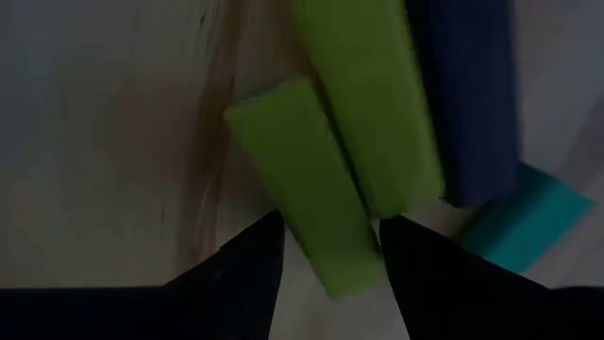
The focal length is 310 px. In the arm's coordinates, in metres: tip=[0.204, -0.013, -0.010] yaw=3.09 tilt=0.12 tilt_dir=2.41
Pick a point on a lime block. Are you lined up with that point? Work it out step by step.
Lime block: pixel (311, 179)
Where the gripper would land: (334, 223)
Error right in the picture ≈ -0.009 m
Error up in the picture ≈ 0.025 m
Picture right, in the arm's axes = (cos(yaw), sin(yaw)) = (cos(3.09), sin(3.09)) = (-0.999, 0.052)
Picture up, in the arm's axes = (-sin(yaw), cos(yaw)) = (-0.052, -0.999)
Move = error right · picture right + error up · picture up = -0.009 · (-0.999, 0.052) + 0.025 · (-0.052, -0.999) = (0.008, -0.025) m
New position = tip + move = (0.204, -0.013) + (0.008, -0.025) = (0.212, -0.038) m
Length of the move = √(0.008² + (-0.025)²) = 0.026 m
Lined up (within 0.02 m)? 0.026 ≥ 0.02, so no
